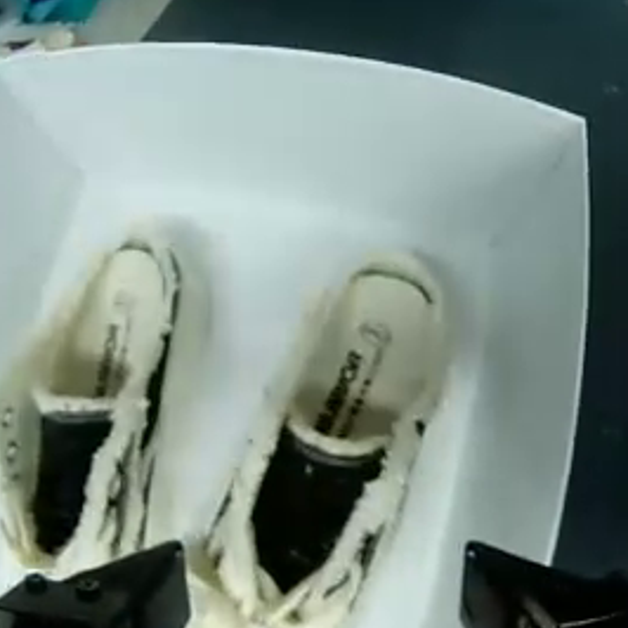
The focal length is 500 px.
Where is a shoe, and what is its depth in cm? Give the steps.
Location: (279, 567)
Edges: (250, 440), (399, 505)
Apparent span = √((399 - 250)² + (505 - 440)²) = 163 px
Physical span ≈ 6.6 cm
Distance = focal length · physical span / apparent span = 500 · 6.6 / 163 = 20.2 cm
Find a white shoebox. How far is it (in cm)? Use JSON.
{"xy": [286, 166], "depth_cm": 26.5}
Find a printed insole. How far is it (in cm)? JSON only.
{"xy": [374, 360], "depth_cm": 26.3}
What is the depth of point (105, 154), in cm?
27.3
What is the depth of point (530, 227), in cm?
22.6
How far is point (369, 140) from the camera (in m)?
0.225
